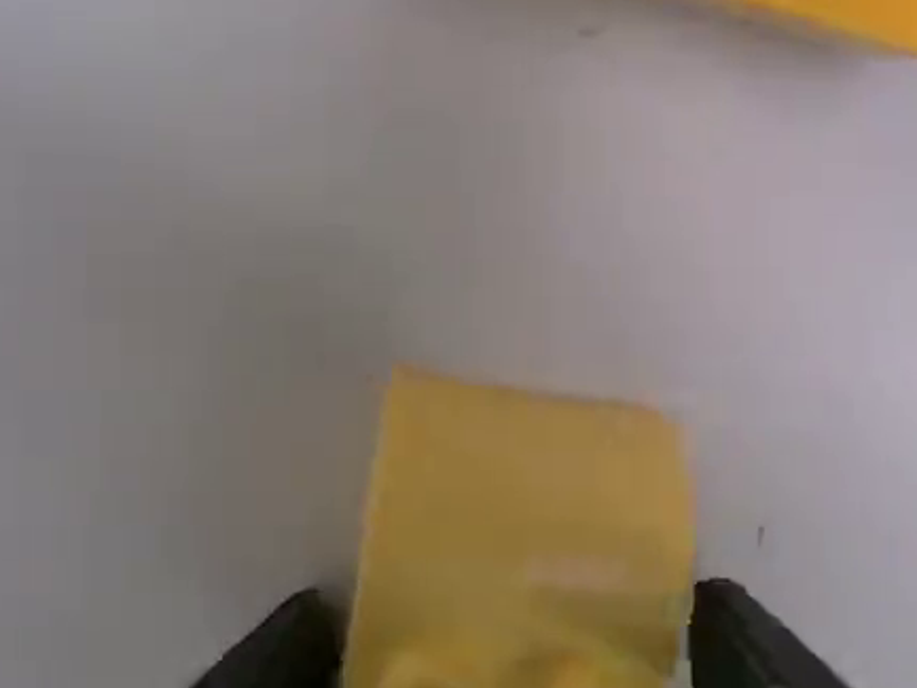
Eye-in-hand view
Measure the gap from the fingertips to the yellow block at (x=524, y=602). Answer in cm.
Close to 2.3 centimeters.
